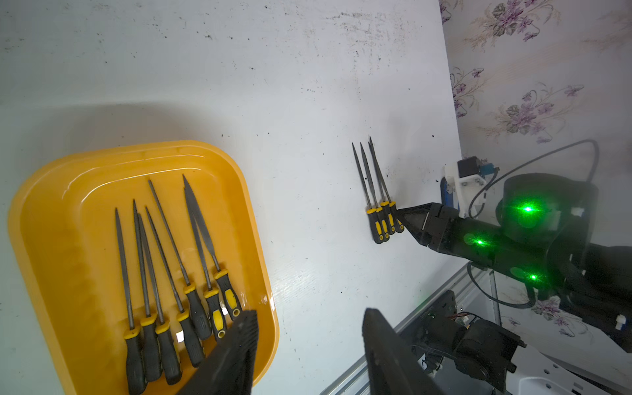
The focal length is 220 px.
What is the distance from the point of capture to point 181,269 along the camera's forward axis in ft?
0.836

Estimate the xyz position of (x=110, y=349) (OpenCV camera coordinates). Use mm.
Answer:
(-200, 143, 218)

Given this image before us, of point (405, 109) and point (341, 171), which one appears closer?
point (341, 171)

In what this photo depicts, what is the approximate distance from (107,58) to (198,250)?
211 mm

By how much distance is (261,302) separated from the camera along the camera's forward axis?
10.50 inches

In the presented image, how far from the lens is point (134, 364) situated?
22.1 centimetres

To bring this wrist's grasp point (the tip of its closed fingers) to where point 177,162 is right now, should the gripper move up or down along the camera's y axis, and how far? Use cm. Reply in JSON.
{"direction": "up", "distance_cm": 8.4}

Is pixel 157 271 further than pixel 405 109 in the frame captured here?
No

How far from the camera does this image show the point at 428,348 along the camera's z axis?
0.451 m

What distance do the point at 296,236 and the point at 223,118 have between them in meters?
0.183

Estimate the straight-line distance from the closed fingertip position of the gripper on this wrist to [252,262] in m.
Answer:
0.185

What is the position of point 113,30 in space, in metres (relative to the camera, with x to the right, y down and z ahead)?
(-0.207, -0.161, 0.230)

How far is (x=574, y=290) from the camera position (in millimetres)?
226

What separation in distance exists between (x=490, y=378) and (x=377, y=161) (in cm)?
37.9

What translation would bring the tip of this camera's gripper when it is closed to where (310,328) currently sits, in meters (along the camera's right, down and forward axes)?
(-0.002, 0.145, 0.251)

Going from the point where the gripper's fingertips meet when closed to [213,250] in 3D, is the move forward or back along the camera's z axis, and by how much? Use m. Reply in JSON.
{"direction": "forward", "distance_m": 0.176}

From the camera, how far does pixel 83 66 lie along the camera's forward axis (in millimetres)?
219

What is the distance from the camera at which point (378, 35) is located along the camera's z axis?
42.5cm

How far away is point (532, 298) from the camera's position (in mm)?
263

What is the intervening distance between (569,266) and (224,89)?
42.6 centimetres

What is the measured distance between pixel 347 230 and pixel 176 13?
361 mm

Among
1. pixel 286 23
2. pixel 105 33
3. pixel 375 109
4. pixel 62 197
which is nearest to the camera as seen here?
pixel 62 197

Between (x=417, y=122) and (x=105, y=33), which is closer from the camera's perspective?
(x=105, y=33)

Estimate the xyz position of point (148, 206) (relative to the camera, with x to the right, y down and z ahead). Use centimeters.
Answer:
(-17.9, 1.2, 24.3)

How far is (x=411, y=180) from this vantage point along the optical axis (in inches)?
18.55

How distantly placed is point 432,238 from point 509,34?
51.2 centimetres

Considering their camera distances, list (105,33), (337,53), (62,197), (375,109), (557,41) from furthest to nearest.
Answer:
(557,41)
(375,109)
(337,53)
(105,33)
(62,197)
